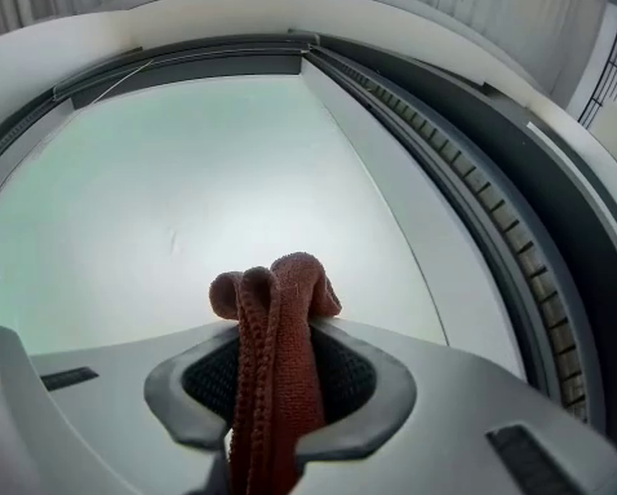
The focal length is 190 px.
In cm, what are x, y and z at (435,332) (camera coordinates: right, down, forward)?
(9.7, 6.7, 13.6)

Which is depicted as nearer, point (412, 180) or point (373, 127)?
point (412, 180)

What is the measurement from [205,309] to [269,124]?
0.862 ft

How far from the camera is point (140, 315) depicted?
0.107 m

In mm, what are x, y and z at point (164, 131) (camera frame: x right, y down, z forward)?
(-223, -178, 221)

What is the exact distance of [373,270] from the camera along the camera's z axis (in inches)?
6.16

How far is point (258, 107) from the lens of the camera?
28.2 centimetres

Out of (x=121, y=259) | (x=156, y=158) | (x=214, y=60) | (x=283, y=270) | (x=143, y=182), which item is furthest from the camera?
(x=214, y=60)

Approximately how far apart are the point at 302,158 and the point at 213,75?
46.0 cm

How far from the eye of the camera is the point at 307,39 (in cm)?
33.2

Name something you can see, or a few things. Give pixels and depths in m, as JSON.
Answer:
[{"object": "cloth", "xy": [275, 306], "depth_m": 0.084}]

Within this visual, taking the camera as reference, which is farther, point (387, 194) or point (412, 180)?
point (387, 194)

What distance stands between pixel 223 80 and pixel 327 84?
304 mm

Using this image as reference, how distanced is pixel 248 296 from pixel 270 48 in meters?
0.564

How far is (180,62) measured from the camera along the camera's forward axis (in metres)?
0.300

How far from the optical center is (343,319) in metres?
0.134

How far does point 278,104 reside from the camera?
29.9cm

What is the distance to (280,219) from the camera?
0.168m
